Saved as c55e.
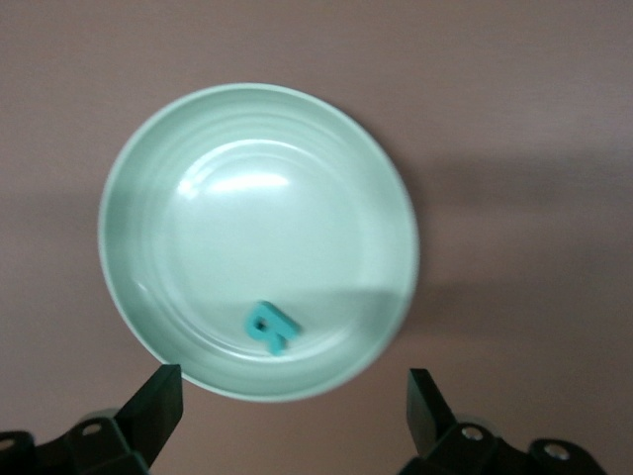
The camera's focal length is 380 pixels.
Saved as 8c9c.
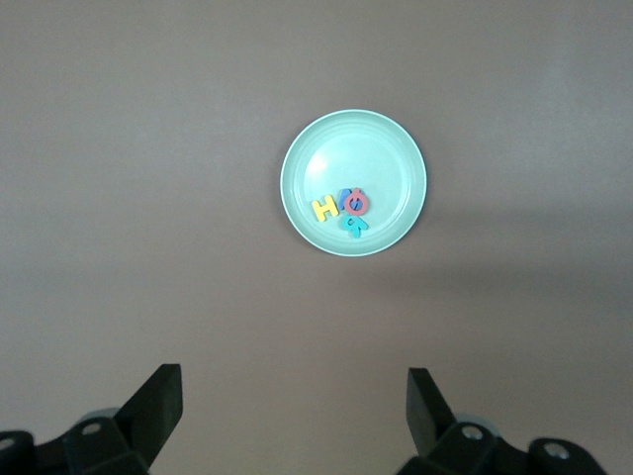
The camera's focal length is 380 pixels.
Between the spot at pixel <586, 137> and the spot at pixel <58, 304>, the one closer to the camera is the spot at pixel <586, 137>.
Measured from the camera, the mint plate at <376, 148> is 53.6 centimeters away.
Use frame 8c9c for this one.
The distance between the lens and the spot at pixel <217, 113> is 54.5 centimeters.
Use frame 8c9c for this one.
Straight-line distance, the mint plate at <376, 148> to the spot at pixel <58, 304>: 55.5 centimeters.
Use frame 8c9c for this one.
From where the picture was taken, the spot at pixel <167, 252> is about 58.5 centimeters away.
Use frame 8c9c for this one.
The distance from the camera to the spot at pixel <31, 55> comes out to 54.7 centimeters.
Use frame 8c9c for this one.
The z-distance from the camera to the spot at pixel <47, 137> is 56.6 centimeters.
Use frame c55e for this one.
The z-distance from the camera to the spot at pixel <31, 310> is 29.4 centimeters.
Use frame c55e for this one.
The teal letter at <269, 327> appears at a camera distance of 26.2 centimeters.
